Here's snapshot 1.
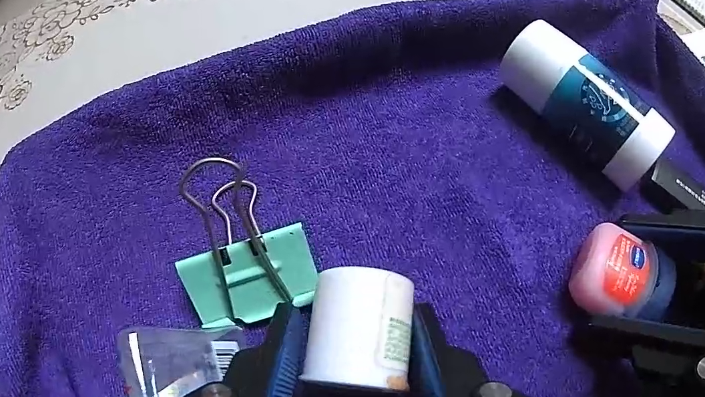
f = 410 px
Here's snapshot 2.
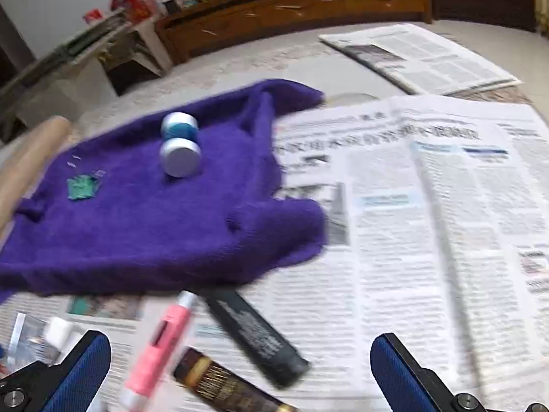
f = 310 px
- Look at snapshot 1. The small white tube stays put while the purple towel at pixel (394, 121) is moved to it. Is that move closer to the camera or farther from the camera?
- closer
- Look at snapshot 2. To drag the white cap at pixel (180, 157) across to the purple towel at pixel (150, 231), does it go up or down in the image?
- down
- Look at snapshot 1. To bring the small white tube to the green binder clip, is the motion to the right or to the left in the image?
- left
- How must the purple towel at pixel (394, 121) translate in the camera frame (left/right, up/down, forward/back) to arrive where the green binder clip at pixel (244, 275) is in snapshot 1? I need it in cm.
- 4.9 cm left; 5.6 cm down; 4.5 cm back
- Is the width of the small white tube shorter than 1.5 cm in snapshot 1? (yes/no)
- no
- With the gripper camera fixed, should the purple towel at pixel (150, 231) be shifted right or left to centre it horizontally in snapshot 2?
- right
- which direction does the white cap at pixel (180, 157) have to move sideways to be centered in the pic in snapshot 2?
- right
